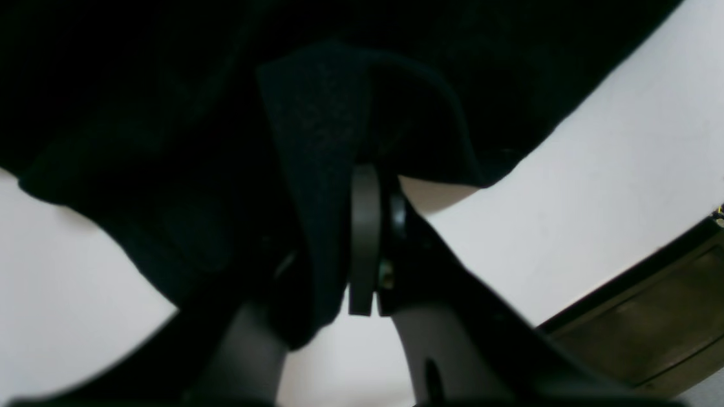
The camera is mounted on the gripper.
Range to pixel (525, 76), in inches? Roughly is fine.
5 in
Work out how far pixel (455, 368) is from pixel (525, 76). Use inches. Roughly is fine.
4 in
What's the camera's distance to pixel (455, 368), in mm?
65 mm
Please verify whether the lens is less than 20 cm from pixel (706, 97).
yes
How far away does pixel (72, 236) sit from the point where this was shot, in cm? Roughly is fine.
21 cm
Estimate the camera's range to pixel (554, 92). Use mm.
124 mm
